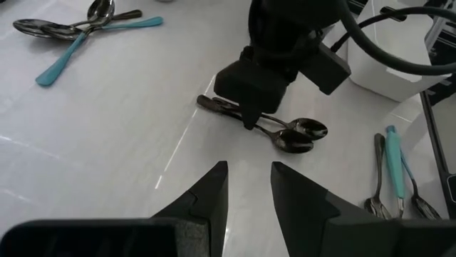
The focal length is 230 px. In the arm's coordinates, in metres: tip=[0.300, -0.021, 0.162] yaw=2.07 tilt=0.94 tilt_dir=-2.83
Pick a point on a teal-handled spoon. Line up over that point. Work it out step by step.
Teal-handled spoon: at (46, 78)
Spot straight below the gripper: (200, 230)
Offset right in the image ≈ -0.207 m
Offset up in the image ≈ 0.164 m
Image right, in the arm's axes = (cos(yaw), sin(yaw)) = (cos(2.07), sin(2.07)) = (-0.479, 0.878)
Image up, in the arm's axes = (-sin(yaw), cos(yaw)) = (-0.878, -0.479)
Move = offset right × image right + offset up × image up = -0.207 × (-0.479, 0.878) + 0.164 × (-0.878, -0.479) = (-0.045, -0.260) m
Target = tip + move = (0.300, -0.021) + (-0.045, -0.260) = (0.255, -0.281) m
Length of the move = √((-0.045)² + (-0.260)²) = 0.264 m
Lined up before moving (within 0.02 m)? 0.264 ≥ 0.02, so no
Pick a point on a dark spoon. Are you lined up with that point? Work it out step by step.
Dark spoon: at (309, 127)
Spot straight below the gripper: (200, 230)
Offset right in the image ≈ 0.140 m
Offset up in the image ≈ 0.137 m
Image right, in the arm's axes = (cos(yaw), sin(yaw)) = (cos(2.07), sin(2.07)) = (-0.479, 0.878)
Image up, in the arm's axes = (-sin(yaw), cos(yaw)) = (-0.878, -0.479)
Move = offset right × image right + offset up × image up = 0.140 × (-0.479, 0.878) + 0.137 × (-0.878, -0.479) = (-0.187, 0.057) m
Target = tip + move = (0.300, -0.021) + (-0.187, 0.057) = (0.113, 0.036) m
Length of the move = √((-0.187)² + 0.057²) = 0.195 m
Lined up (within 0.02 m)? 0.195 ≥ 0.02, so no
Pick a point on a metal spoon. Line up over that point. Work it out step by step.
Metal spoon: at (290, 141)
Spot straight below the gripper: (200, 230)
Offset right in the image ≈ 0.109 m
Offset up in the image ≈ 0.112 m
Image right, in the arm's axes = (cos(yaw), sin(yaw)) = (cos(2.07), sin(2.07)) = (-0.479, 0.878)
Image up, in the arm's axes = (-sin(yaw), cos(yaw)) = (-0.878, -0.479)
Move = offset right × image right + offset up × image up = 0.109 × (-0.479, 0.878) + 0.112 × (-0.878, -0.479) = (-0.151, 0.042) m
Target = tip + move = (0.300, -0.021) + (-0.151, 0.042) = (0.149, 0.021) m
Length of the move = √((-0.151)² + 0.042²) = 0.157 m
Lined up before moving (within 0.02 m)? 0.157 ≥ 0.02, so no
